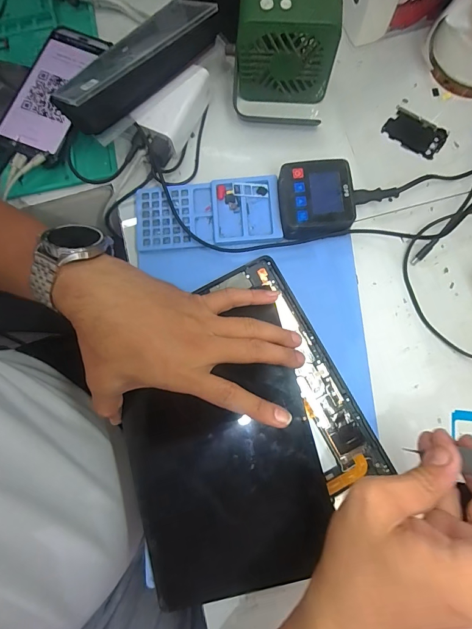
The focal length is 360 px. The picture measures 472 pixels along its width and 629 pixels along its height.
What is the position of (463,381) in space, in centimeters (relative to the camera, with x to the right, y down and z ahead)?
(22.3, 6.5, 34.8)

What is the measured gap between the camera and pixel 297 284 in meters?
0.364

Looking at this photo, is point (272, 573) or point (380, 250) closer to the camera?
point (272, 573)

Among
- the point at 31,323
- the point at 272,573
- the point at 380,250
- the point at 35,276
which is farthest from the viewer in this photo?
the point at 31,323

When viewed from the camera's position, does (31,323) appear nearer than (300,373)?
No

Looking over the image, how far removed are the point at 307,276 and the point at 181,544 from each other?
10.82 inches

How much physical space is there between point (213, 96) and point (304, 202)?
174 millimetres

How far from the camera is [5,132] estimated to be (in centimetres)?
39.3

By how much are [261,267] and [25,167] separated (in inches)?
10.73

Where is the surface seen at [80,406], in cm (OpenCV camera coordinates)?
(-17.4, 10.3, 39.7)

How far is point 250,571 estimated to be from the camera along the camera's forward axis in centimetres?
30.6

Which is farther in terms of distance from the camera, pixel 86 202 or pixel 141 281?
pixel 86 202

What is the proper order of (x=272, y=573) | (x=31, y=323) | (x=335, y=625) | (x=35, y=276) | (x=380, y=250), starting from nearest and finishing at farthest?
(x=335, y=625) → (x=35, y=276) → (x=272, y=573) → (x=380, y=250) → (x=31, y=323)

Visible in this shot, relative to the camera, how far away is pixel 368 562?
0.636ft

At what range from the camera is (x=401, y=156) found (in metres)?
0.390

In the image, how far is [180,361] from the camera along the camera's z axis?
272mm

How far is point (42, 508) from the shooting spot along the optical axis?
27.8 centimetres

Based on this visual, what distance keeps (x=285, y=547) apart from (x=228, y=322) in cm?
20.0

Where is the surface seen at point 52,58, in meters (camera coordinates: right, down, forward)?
(-0.212, -0.296, 0.410)

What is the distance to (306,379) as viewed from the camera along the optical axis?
1.111 ft

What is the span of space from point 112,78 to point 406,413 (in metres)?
0.416

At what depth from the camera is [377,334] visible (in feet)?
1.177

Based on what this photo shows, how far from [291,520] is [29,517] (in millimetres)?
210
